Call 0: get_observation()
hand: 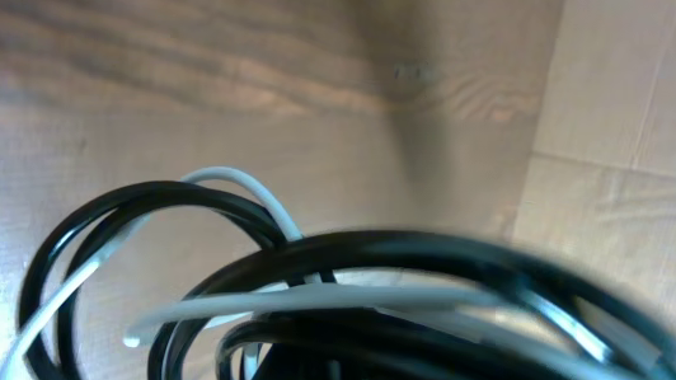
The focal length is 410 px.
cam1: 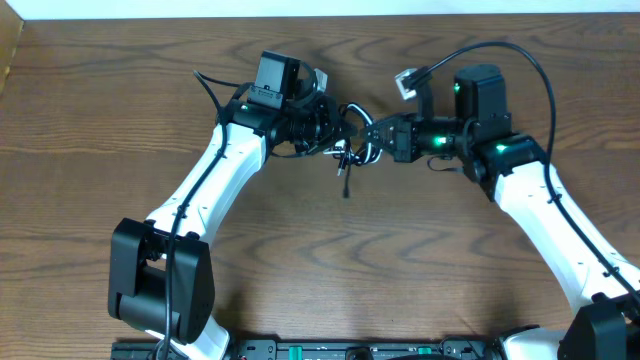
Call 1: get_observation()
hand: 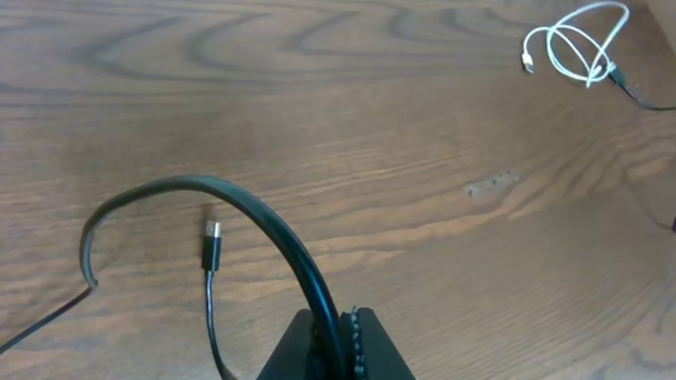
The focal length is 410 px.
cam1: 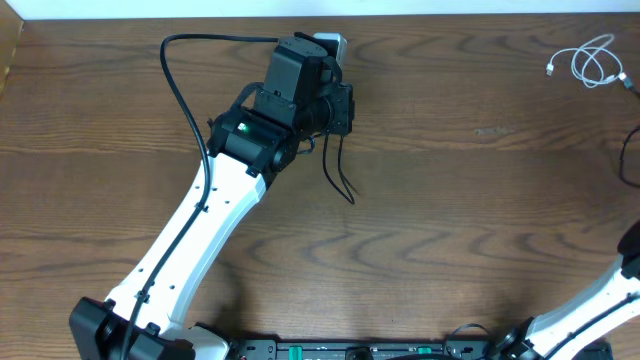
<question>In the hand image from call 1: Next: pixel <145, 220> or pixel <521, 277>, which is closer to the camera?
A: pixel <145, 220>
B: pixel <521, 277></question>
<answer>A</answer>
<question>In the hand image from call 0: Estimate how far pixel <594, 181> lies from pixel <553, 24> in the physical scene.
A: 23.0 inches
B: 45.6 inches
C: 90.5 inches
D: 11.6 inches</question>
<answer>D</answer>
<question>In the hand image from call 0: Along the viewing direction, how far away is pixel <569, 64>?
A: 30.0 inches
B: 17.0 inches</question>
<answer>A</answer>
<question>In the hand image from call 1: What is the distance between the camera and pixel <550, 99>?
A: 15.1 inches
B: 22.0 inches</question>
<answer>B</answer>
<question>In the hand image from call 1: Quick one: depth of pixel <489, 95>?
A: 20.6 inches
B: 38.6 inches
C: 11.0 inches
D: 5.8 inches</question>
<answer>A</answer>
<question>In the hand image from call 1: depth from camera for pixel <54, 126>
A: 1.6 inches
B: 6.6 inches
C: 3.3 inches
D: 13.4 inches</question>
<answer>D</answer>
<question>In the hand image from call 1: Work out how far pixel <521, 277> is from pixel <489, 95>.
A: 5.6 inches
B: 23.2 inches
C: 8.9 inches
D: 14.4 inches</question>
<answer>C</answer>
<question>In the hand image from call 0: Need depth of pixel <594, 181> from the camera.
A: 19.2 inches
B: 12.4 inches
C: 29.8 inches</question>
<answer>C</answer>
